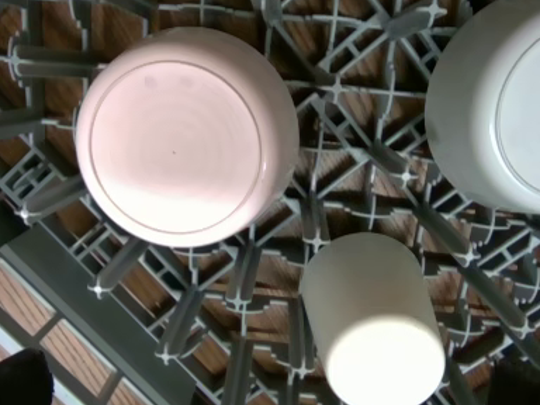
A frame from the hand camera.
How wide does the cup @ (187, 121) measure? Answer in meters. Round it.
0.11
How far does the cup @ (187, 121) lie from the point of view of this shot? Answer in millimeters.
206
